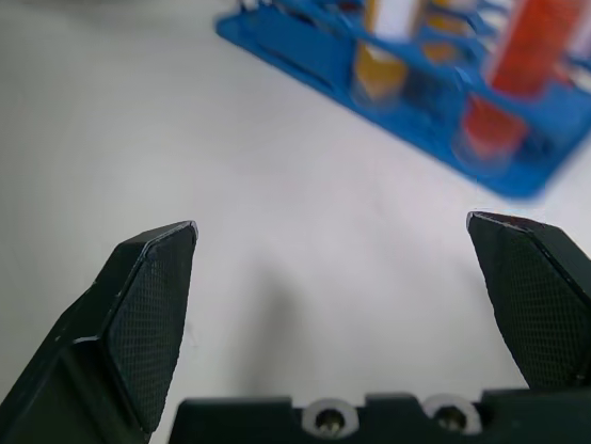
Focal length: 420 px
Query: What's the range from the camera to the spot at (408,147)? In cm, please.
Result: Depth: 23.0 cm.
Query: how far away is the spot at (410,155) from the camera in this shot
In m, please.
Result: 0.225 m or so.
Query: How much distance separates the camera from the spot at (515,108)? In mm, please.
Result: Approximately 180 mm.
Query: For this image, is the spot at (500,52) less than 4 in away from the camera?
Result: no
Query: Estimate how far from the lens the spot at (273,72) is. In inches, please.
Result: It's about 10.7 in away.
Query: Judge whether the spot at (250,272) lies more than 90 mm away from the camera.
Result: yes
